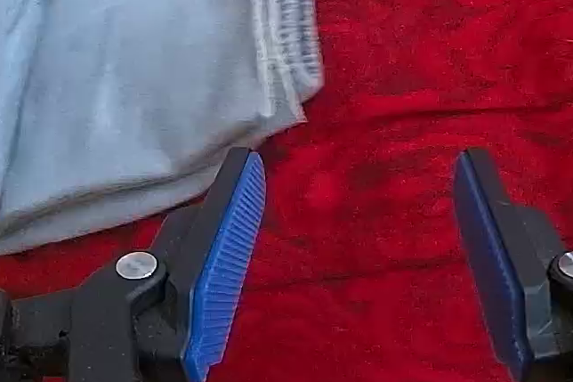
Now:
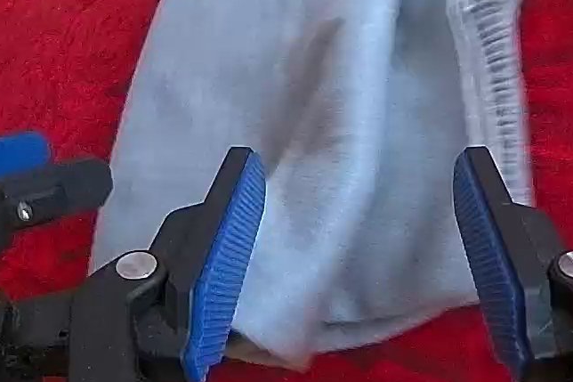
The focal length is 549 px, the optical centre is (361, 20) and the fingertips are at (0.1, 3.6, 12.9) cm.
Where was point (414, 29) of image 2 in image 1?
out of view
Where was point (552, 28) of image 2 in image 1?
out of view
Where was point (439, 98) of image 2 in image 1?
out of view
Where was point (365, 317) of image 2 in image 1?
[180, 171]
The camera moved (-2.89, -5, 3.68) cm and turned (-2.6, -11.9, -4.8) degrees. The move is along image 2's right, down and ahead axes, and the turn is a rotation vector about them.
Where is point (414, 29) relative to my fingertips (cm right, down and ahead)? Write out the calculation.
Same point in image 1: out of view, so can't triangulate
Depth ≈ 19.7 cm
Right of the camera = (x - centre x) · depth / focal length = (414 - 361) · 19.7 / 549 = 1.9 cm
Down from the camera = (y - centre y) · depth / focal length = (29 - 20) · 19.7 / 549 = 0.3 cm
From the fingertips = (right, down, depth) - fingertips = (1.9, 0.3, 19.7) - (0.1, 3.6, 12.9) = (1.8, -3.3, 6.8) cm
Is that point where the fingertips would close? no
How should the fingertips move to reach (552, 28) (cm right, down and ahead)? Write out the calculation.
Same point in image 1: out of view, so can't triangulate
Depth ≈ 20.6 cm
Right of the camera ≈ 7.5 cm
Down from the camera ≈ 0.3 cm
From the fingertips = (right, down, depth) - fingertips = (7.5, 0.3, 20.6) - (0.1, 3.6, 12.9) = (7.4, -3.3, 7.7) cm
Is that point where the fingertips would close? no
